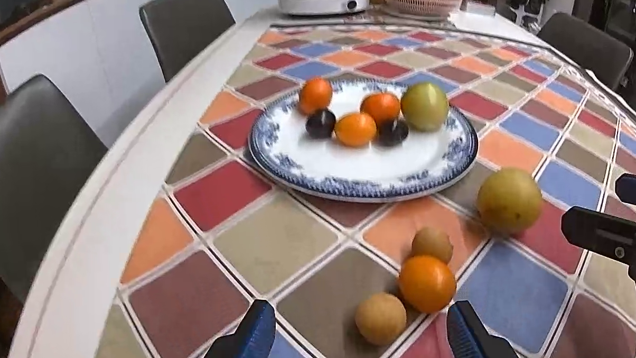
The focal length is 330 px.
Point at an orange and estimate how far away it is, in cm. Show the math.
Position in the image: (427, 282)
Endpoints: (412, 306), (440, 261)
Size in pixels = √((440 − 412)² + (306 − 261)²) = 53 px
Real size ≈ 3.0 cm
Depth = focal length × real size ÷ size in pixels = 330 × 3.0 ÷ 53 = 18.7 cm
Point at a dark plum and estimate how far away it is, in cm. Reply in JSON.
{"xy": [321, 122], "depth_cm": 28.9}
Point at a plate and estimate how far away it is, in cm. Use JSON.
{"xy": [427, 163], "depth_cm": 27.8}
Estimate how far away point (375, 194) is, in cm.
23.6
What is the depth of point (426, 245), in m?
0.198
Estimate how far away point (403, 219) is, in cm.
23.9
